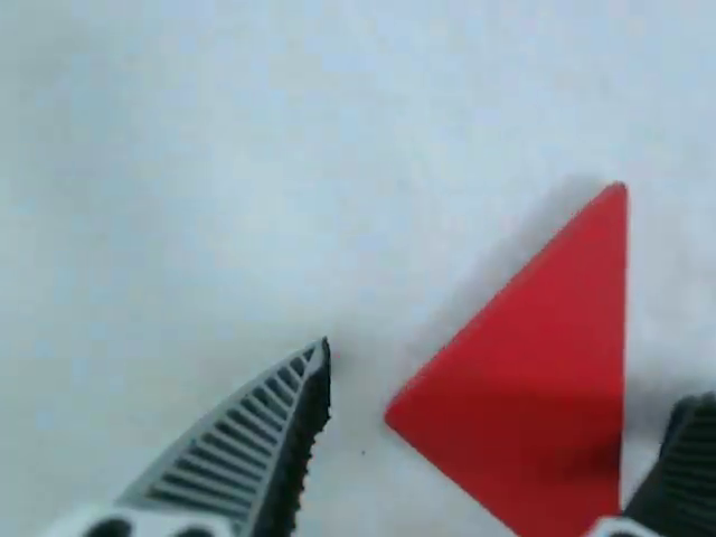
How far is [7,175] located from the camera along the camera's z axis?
122 millimetres

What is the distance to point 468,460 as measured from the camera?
12.3 cm

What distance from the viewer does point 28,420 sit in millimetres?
142

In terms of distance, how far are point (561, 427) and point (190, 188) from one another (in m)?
0.102

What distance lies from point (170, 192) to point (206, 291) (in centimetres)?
2.5

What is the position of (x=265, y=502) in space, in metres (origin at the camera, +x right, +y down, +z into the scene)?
(-0.015, 0.037, 0.081)

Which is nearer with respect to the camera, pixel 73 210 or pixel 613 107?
pixel 613 107

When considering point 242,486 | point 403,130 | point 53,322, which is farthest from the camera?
point 53,322

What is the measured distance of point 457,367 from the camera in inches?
4.59

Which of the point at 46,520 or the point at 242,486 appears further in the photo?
the point at 46,520

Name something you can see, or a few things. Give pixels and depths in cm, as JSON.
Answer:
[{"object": "tabletop", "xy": [224, 169], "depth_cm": 11.5}]

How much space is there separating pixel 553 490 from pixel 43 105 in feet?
0.493

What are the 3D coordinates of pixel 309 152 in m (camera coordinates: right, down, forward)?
(-0.011, -0.025, 0.111)

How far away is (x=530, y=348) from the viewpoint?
0.113 metres

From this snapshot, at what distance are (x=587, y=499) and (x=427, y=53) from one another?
108mm

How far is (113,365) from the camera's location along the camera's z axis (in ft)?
0.432

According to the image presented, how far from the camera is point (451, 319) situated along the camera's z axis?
11.5cm

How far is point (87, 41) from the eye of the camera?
0.112 meters
